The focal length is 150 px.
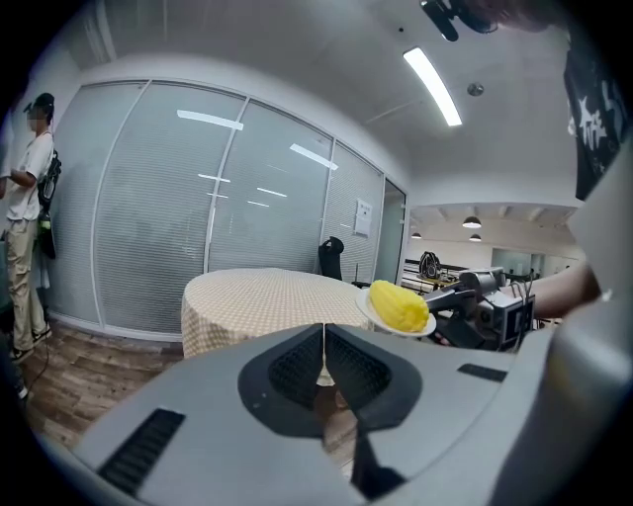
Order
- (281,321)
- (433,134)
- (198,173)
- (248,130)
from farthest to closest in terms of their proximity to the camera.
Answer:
(433,134)
(248,130)
(198,173)
(281,321)

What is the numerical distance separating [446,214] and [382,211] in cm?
158.6

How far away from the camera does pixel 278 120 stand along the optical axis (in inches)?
47.07

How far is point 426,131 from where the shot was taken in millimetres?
1920

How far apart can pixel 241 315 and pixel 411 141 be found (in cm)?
374.6

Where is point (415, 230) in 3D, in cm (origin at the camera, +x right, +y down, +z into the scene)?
(221.7, -49.9, 300.1)

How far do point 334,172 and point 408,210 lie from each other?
77.51 inches

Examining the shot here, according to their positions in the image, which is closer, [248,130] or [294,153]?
[248,130]

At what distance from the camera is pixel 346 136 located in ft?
5.543

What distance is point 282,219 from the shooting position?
137.4 centimetres

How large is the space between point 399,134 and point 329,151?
1.832 metres

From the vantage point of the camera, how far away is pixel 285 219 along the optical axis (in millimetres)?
1391

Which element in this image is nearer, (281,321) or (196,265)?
(281,321)

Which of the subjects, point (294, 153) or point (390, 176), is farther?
point (390, 176)

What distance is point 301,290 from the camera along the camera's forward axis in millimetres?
788

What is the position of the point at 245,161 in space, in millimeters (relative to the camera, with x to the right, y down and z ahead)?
(-624, -797, 1111)

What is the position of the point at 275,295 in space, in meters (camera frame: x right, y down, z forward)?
(-0.189, 0.195, 0.644)

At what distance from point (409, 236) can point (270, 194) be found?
308.7 cm

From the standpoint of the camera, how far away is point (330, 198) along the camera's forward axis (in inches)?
65.03

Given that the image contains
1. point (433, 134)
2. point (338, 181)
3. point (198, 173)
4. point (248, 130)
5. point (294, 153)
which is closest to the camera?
point (198, 173)

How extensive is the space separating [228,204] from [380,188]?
2.128m

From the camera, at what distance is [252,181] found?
1.174 m

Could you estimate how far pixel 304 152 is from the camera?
140.4 cm
